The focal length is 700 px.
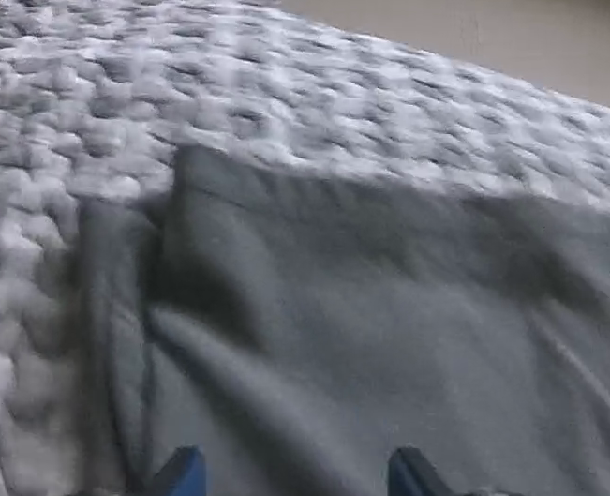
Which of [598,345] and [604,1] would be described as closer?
[598,345]

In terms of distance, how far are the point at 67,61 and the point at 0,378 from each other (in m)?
0.178

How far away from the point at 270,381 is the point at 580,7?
6.128ft

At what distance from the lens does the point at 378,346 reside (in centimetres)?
23.9

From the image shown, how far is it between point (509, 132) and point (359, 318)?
19.8cm

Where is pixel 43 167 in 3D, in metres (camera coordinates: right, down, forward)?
(-0.111, -0.035, 0.283)

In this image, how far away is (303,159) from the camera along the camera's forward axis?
33.1 cm

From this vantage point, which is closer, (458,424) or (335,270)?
(458,424)

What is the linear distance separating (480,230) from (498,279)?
24 millimetres

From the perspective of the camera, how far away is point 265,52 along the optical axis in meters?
0.381

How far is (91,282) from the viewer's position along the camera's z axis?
229 mm

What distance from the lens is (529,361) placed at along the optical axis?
9.90 inches

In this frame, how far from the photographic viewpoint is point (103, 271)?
0.759 ft

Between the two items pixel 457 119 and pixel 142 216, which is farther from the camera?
pixel 457 119

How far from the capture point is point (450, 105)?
1.304 ft

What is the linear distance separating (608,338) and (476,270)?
2.46 inches

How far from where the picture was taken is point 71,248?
25.6 cm

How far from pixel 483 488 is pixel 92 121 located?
226mm

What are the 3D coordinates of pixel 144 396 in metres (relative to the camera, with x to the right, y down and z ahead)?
(-0.050, 0.046, 0.210)

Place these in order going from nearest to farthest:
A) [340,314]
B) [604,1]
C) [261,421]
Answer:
[261,421]
[340,314]
[604,1]

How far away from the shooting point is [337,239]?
266 millimetres

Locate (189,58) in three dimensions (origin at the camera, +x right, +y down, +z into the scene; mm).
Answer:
(-59, -99, 353)

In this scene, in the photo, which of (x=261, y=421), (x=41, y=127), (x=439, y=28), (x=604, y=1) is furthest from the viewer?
(x=604, y=1)
